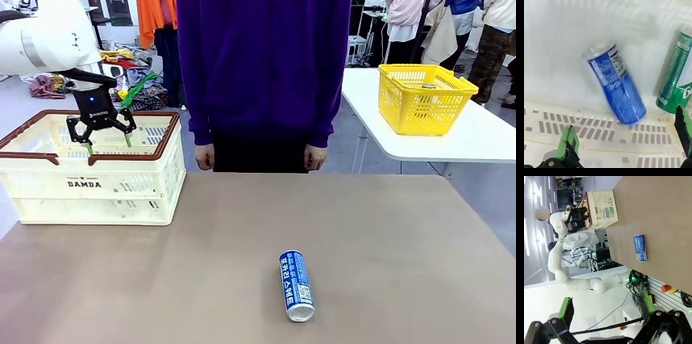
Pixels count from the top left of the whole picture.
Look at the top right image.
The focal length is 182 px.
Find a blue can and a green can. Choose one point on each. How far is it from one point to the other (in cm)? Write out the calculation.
Blue can: at (615, 82), depth ≈ 25.3 cm
Green can: at (684, 73), depth ≈ 25.6 cm
Offset across the image ≈ 10.3 cm
Depth offset = 25.6 − 25.3 = 0.3 cm
Distance = √(offset across the image² + depth offset²) = √(10.3² + 0.3²) = 10.3 cm
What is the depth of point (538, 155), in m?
0.213
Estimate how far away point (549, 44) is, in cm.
26.1
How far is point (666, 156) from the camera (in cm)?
26.5
